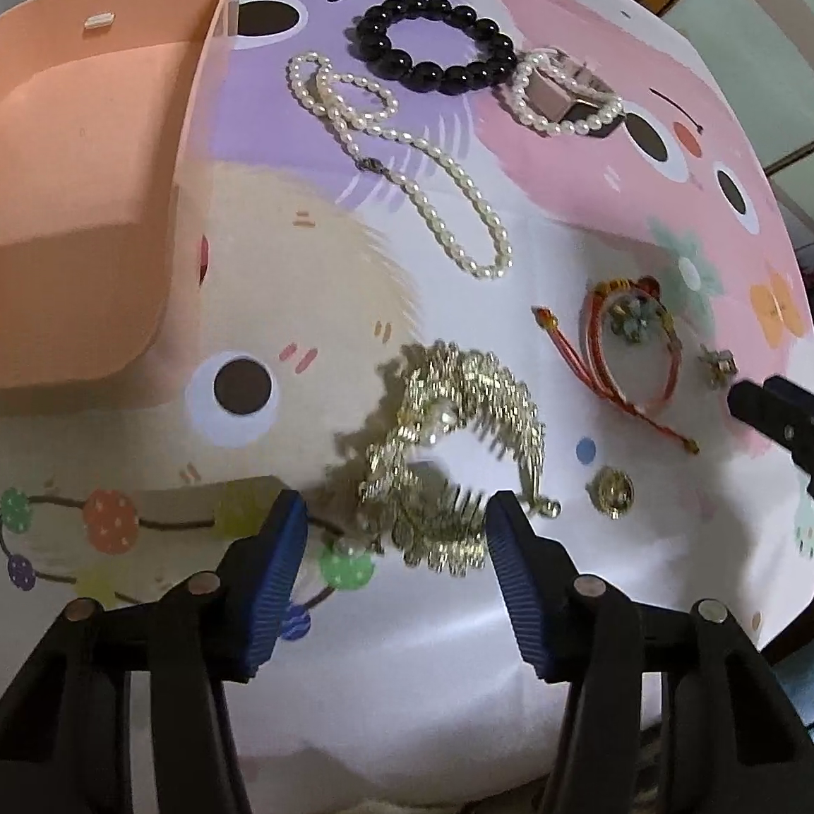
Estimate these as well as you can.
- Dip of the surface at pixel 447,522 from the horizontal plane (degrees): 32
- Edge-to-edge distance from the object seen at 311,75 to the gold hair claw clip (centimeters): 3.0
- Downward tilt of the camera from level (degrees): 71
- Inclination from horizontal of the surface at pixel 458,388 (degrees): 6
